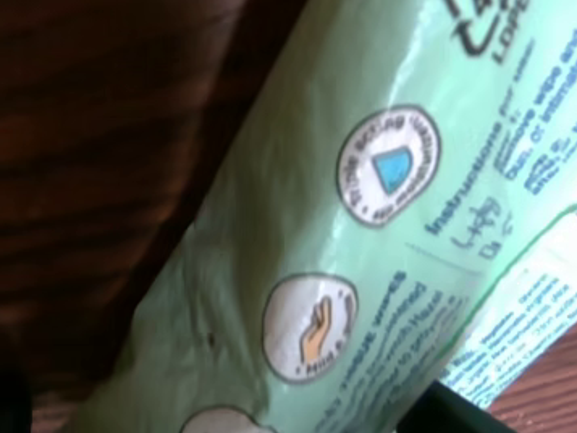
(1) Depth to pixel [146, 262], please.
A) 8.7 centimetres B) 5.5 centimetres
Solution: A)
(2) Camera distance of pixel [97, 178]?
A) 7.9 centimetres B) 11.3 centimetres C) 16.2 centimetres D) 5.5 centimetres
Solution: A)
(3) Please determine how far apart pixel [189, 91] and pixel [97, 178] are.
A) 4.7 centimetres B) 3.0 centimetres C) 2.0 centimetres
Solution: C)
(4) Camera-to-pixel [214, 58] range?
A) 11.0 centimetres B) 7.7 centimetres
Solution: B)
